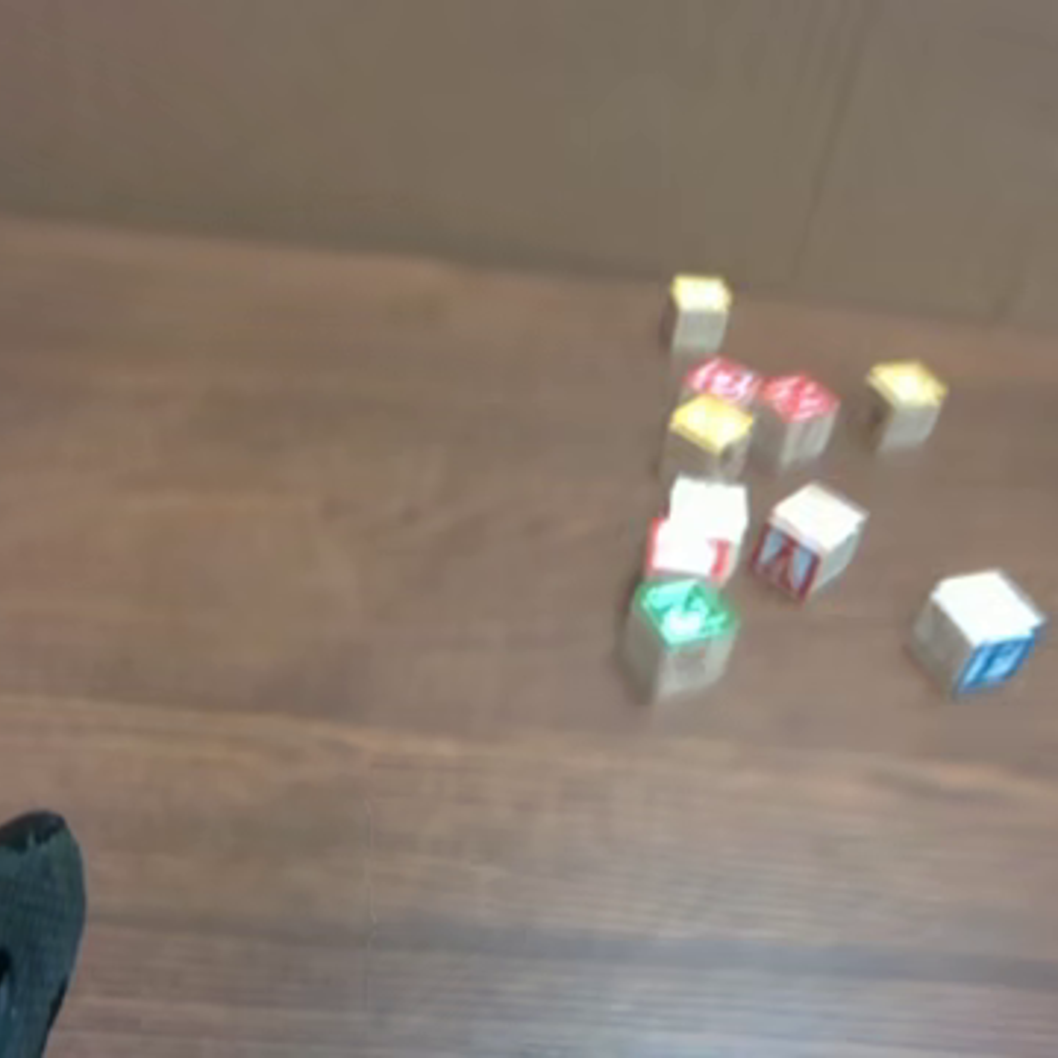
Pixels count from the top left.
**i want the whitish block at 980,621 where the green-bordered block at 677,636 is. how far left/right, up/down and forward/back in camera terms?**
Left: 11.9 cm, down: 0.3 cm, back: 2.5 cm

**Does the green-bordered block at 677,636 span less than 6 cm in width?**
Yes

